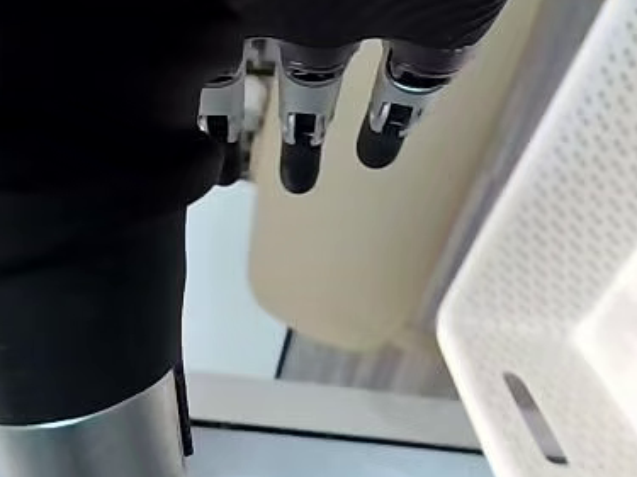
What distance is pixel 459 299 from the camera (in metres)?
0.462

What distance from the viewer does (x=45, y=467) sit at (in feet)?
0.198

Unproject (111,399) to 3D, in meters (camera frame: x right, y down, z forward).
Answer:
(-0.026, 0.020, 0.061)

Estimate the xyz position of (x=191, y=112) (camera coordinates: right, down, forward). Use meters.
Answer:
(-0.015, -0.015, 0.060)

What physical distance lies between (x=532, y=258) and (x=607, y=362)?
0.325 ft

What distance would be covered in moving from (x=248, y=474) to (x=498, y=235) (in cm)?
38.0

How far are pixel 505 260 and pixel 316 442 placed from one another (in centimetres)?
29.0

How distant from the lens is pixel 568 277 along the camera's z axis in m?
0.442

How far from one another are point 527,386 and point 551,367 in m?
0.033

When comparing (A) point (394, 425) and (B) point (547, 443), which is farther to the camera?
(A) point (394, 425)

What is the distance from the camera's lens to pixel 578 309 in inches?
17.76

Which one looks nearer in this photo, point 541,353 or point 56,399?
point 56,399

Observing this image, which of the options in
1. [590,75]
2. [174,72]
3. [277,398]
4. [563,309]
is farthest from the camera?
[277,398]

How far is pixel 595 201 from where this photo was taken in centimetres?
41.4

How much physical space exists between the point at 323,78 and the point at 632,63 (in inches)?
12.43

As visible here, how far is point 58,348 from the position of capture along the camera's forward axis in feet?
0.177

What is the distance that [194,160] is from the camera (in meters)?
0.060

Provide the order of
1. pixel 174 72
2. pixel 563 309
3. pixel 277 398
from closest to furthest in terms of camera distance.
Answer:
pixel 174 72 < pixel 563 309 < pixel 277 398

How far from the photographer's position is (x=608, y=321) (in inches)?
17.27

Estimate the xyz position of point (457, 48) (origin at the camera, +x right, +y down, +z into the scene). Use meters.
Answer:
(0.024, -0.034, 0.101)

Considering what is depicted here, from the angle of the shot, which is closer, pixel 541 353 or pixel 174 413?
pixel 174 413

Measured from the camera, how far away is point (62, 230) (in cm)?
4.9

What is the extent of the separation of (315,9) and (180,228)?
41 millimetres
